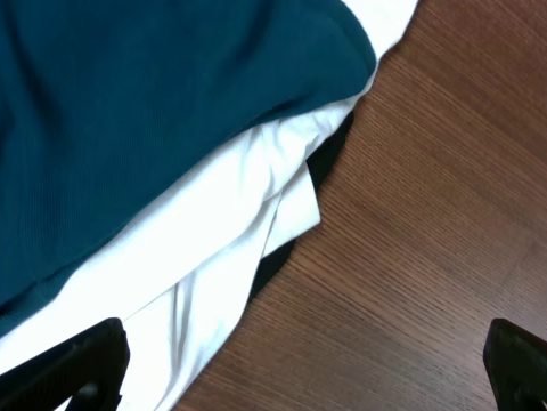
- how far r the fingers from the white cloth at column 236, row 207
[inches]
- Approx. 3.4in
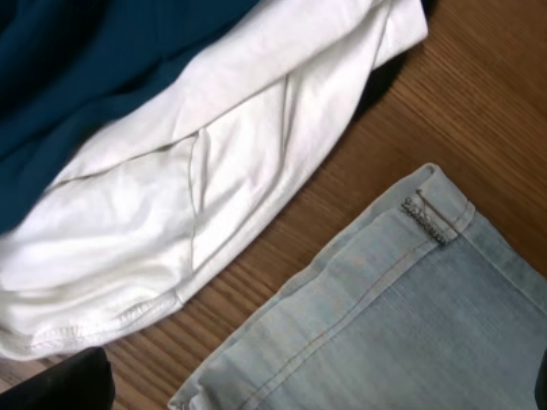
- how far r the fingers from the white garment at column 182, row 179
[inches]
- Approx. 5.1in
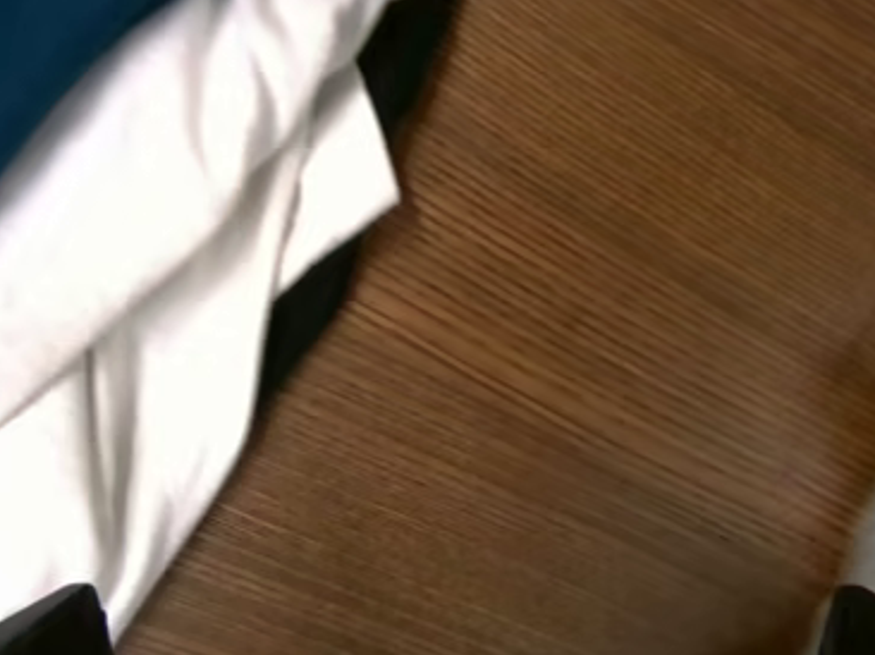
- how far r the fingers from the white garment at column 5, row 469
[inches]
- Approx. 4.5in
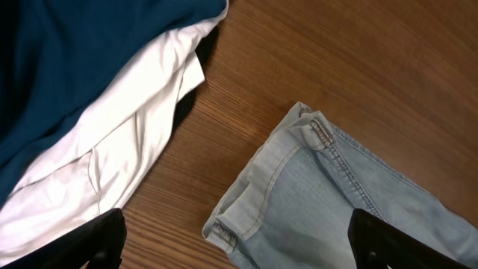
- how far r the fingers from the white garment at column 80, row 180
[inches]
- Approx. 6.9in
